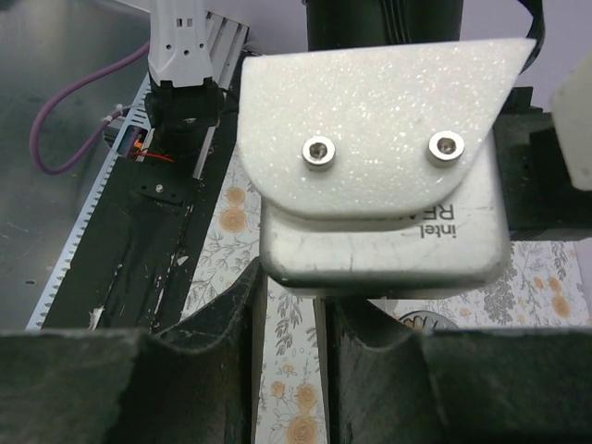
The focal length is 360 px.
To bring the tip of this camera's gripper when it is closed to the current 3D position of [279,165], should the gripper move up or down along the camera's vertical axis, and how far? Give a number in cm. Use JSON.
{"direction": "up", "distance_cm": 2.7}

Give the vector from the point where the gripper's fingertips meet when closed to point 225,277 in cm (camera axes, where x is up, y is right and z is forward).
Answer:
(-5.6, -9.1, 33.7)

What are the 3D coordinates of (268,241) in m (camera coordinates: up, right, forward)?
(-0.003, -0.004, 0.061)

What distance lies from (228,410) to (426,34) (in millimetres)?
120

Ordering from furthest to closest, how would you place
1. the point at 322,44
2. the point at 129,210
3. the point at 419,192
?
the point at 129,210 → the point at 322,44 → the point at 419,192

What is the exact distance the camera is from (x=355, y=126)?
6.0 centimetres

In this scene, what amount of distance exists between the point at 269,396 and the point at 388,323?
41.1 cm

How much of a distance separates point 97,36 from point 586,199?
707 millimetres

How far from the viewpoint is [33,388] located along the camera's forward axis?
3.1 centimetres

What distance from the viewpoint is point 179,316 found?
451 mm

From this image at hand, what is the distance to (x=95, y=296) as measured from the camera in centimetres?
42.5

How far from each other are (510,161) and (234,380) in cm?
6.3

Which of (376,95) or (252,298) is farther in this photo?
(252,298)

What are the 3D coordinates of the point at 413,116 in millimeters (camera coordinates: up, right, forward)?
(18, 20, 60)

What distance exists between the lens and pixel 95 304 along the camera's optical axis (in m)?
0.422

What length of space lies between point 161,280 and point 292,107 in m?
0.441

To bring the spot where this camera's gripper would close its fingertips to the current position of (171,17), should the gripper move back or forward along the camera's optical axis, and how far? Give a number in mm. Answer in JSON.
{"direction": "forward", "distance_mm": 206}

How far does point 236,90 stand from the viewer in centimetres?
62.7

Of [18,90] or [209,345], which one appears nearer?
[209,345]

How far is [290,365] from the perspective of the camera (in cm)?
46.5

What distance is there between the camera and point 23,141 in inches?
18.73

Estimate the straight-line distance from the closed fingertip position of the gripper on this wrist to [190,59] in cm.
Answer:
32.7

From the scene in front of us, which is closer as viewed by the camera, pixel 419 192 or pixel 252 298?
pixel 419 192

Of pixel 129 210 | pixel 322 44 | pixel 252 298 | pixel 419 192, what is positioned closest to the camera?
pixel 419 192

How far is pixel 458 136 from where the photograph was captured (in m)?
0.056

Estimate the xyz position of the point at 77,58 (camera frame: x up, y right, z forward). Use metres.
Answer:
(0.254, -0.335, 0.553)
